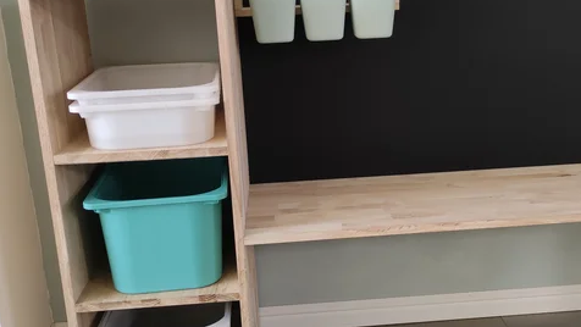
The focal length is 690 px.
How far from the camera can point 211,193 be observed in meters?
1.68

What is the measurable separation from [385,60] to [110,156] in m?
0.84

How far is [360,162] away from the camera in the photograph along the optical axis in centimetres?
209

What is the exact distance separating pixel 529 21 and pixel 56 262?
5.28ft

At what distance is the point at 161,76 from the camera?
1964 millimetres

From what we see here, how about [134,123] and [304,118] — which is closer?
[134,123]

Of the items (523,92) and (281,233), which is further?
(523,92)

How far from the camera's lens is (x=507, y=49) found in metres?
2.01

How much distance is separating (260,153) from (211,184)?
6.7 inches

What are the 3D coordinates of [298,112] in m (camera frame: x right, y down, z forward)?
(0.02, -0.15, 2.04)

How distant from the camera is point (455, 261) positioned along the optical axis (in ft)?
7.34

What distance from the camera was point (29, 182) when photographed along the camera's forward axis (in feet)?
7.00

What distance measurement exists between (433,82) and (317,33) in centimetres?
44

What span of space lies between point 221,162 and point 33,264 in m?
0.64

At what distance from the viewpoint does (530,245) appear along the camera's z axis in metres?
2.22

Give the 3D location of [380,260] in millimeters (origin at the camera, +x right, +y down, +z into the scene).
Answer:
(291, 314, 2229)

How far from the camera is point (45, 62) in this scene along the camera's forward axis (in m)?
1.63

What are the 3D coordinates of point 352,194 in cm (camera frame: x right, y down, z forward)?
(17, 9, 194)

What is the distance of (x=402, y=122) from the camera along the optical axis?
206cm

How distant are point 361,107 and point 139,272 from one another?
2.59ft

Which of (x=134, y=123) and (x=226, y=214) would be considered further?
(x=226, y=214)
